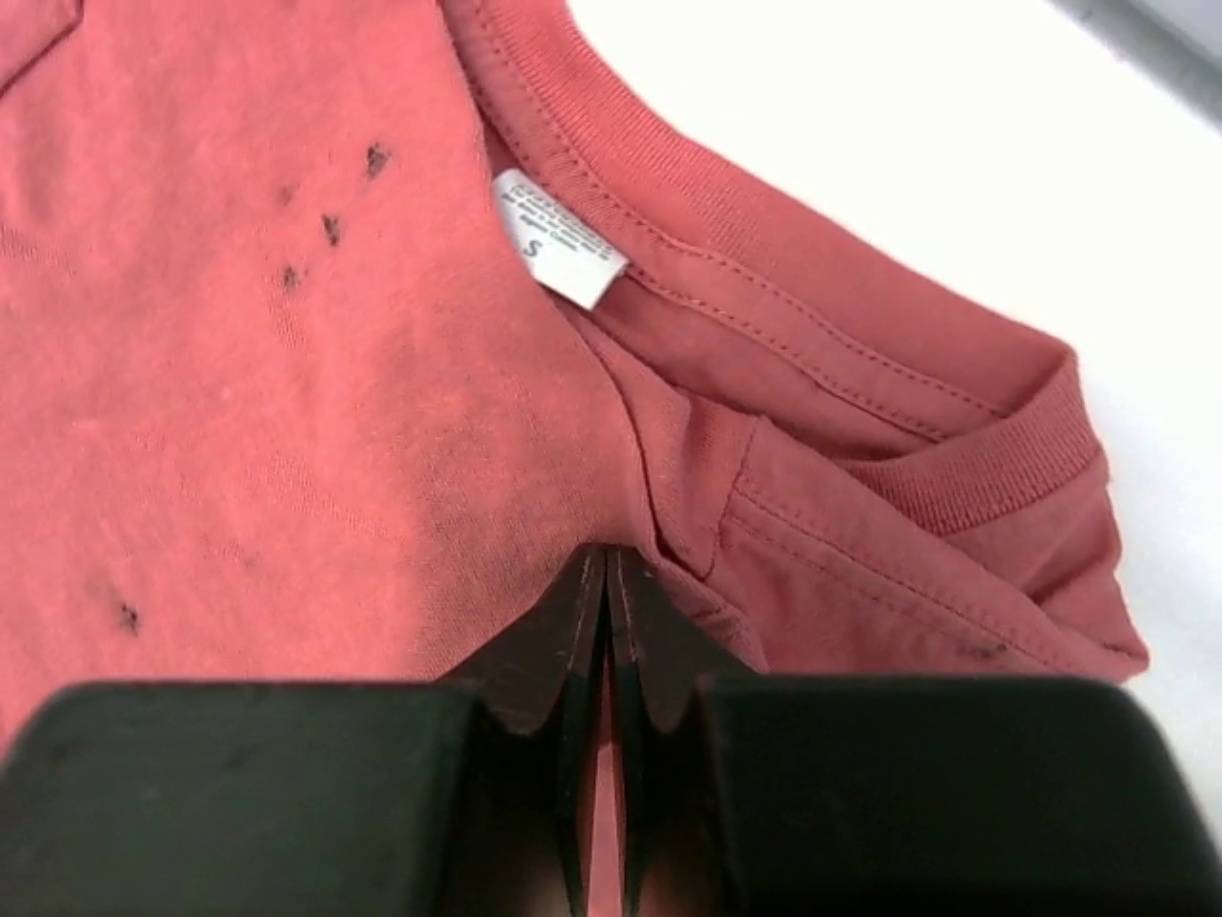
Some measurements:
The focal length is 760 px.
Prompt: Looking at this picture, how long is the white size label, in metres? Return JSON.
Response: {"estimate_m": 0.026}

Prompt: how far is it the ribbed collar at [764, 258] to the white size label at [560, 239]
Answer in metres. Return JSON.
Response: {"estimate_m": 0.038}

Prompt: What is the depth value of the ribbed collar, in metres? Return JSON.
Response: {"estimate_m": 0.140}

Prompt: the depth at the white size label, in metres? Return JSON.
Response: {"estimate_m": 0.133}

